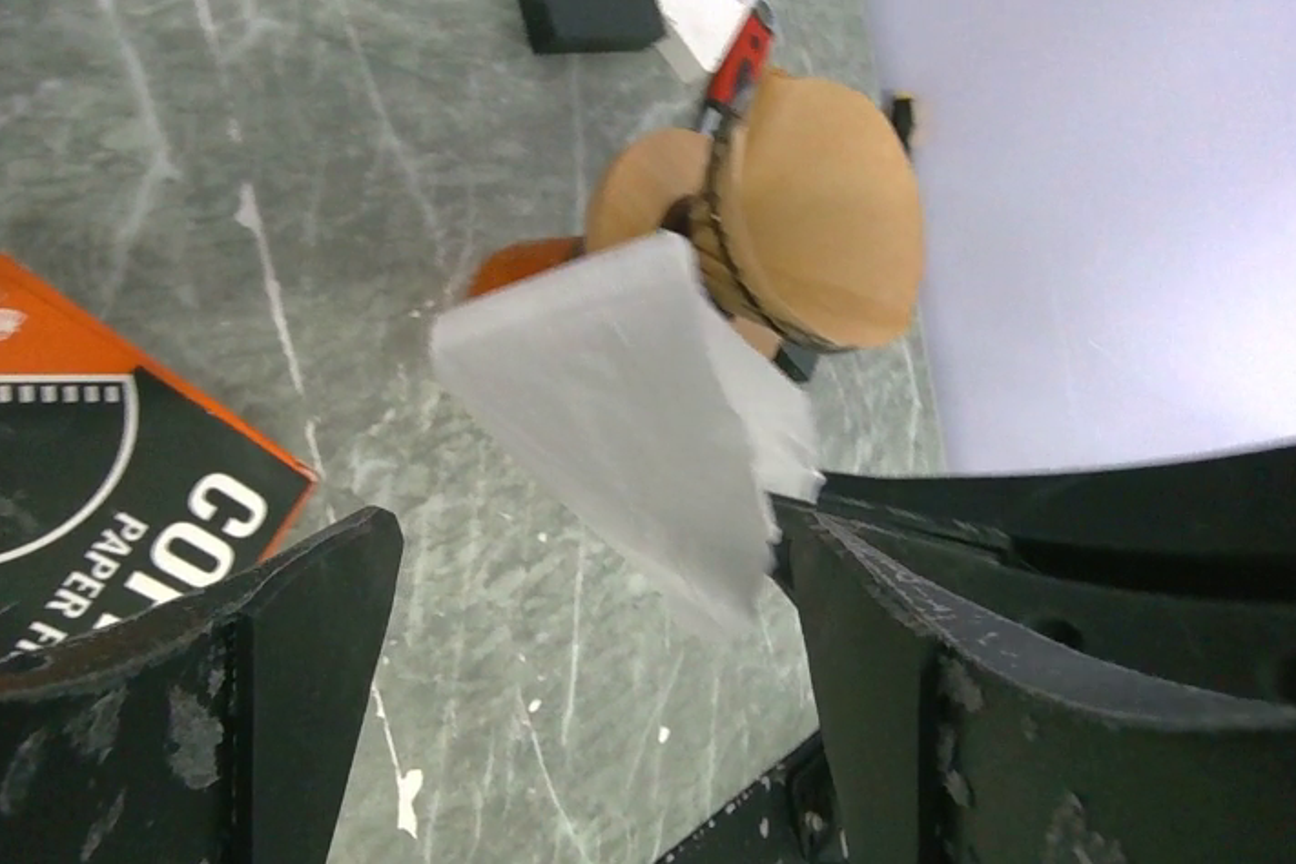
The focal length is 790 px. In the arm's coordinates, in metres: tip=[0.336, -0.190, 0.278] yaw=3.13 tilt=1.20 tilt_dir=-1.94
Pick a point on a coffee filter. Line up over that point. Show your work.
Coffee filter: pixel (620, 429)
Going straight down, the gripper lands at: (210, 544)
Offset right in the picture ≈ 0.011 m
Offset up in the picture ≈ 0.020 m
Picture right, in the arm's axes = (cos(yaw), sin(yaw)) = (cos(3.13), sin(3.13)) = (-1.000, 0.012)
Picture up, in the arm's axes = (-sin(yaw), cos(yaw)) = (-0.012, -1.000)
Move = offset right × picture right + offset up × picture up = 0.011 × (-1.000, 0.012) + 0.020 × (-0.012, -1.000) = (-0.011, -0.020) m
Goal = tip + move = (0.336, -0.190) + (-0.011, -0.020) = (0.325, -0.210) m
Distance to move = √((-0.011)² + (-0.020)²) = 0.023 m
Already lined up (within 0.02 m)? 0.023 ≥ 0.02, so no
